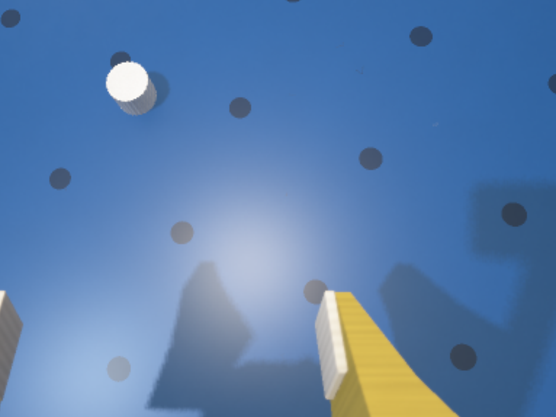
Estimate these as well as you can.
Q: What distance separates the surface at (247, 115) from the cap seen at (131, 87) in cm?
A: About 5.0 cm.
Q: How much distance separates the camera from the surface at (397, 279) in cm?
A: It's 20.7 cm away.
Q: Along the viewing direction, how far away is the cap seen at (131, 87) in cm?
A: I'd say 20.6 cm.
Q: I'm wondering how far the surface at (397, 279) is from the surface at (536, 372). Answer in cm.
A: approx 5.8 cm
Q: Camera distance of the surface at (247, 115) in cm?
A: Close to 22.1 cm.
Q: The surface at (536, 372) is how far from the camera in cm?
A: Roughly 20.1 cm from the viewpoint.
